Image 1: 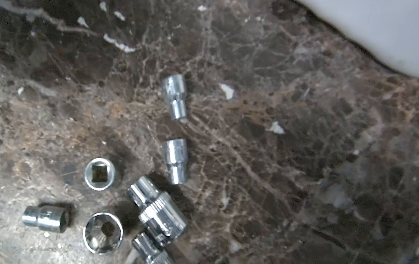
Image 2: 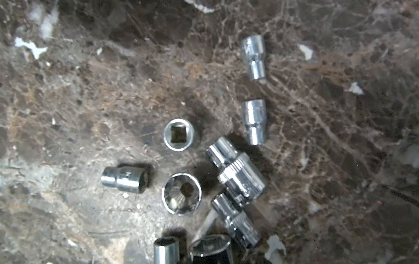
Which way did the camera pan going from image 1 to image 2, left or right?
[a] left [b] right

a

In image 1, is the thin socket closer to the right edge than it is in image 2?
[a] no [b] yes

a

